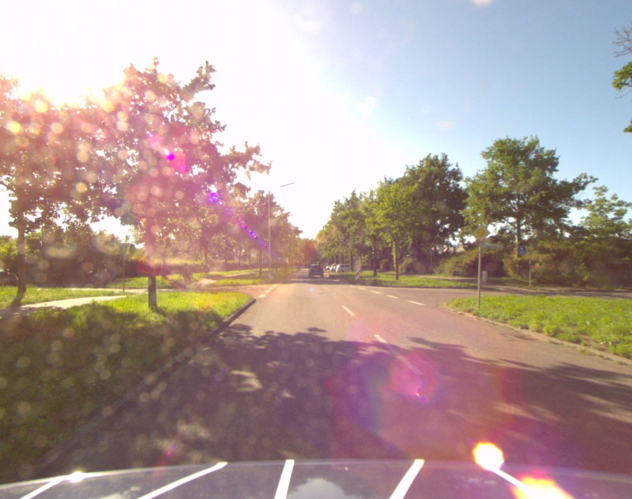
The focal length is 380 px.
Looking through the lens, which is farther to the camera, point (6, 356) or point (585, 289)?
point (585, 289)

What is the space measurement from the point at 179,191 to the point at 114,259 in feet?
109

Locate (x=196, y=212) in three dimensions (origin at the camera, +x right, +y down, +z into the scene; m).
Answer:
(-4.04, -1.23, 12.55)

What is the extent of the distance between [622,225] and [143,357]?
114ft

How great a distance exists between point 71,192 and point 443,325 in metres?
11.1

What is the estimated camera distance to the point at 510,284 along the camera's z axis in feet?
92.6

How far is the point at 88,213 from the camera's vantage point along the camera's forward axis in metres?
11.1

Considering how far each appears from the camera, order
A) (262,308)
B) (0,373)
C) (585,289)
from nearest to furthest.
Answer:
(0,373)
(262,308)
(585,289)

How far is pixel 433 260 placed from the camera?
48035 mm

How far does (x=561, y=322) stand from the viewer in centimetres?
969

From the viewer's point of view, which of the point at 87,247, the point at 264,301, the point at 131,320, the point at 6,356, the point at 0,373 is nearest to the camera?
the point at 0,373

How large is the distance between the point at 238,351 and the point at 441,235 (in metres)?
40.4

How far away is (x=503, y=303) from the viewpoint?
1541cm

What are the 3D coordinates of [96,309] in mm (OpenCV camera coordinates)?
(-7056, 1922, 11664)

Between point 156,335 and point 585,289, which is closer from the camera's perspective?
point 156,335

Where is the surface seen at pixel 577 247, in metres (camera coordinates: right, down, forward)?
(18.40, -0.03, 28.64)

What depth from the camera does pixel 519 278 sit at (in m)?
30.2

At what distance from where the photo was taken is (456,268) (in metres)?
38.1

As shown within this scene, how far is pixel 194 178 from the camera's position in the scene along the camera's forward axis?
11.3 meters

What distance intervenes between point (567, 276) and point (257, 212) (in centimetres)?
2872

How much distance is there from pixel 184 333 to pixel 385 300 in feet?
36.6

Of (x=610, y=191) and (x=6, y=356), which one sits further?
(x=610, y=191)

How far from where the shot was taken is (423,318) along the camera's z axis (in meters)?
11.8
